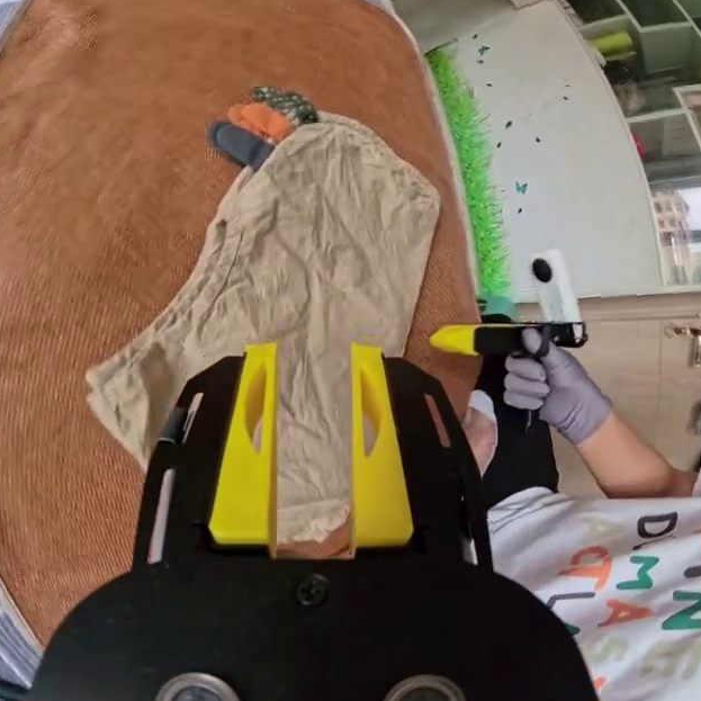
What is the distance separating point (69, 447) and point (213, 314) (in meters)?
0.191

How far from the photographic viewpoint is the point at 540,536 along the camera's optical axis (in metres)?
0.430

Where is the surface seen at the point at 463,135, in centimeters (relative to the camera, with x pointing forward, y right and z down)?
(164.5, 73.3, -132.0)

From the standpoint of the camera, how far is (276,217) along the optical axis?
33.2 cm

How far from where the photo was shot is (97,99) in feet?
0.644

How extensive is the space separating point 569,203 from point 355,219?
1.565 meters

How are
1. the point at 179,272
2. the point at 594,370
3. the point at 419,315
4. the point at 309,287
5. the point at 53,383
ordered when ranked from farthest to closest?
the point at 594,370 → the point at 419,315 → the point at 309,287 → the point at 179,272 → the point at 53,383

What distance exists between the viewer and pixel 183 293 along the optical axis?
276 millimetres

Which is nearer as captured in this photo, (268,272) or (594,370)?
(268,272)

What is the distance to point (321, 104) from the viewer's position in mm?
400

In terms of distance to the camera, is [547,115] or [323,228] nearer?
[323,228]

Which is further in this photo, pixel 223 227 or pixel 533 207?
pixel 533 207

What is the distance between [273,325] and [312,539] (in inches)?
9.71

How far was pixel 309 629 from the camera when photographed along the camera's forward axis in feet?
0.133

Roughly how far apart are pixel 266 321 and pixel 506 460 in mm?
512

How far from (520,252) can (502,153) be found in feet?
1.930

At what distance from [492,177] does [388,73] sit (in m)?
1.365

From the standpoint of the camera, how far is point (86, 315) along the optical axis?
0.215 m

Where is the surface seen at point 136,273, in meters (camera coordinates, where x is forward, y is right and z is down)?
(0.247, -0.199, -0.072)

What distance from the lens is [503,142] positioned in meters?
1.484

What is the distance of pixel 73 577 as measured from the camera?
18.0 cm

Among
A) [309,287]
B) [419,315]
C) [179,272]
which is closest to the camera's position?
[179,272]

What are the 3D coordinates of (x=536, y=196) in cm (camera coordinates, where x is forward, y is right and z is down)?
(143.9, 102.2, -81.5)
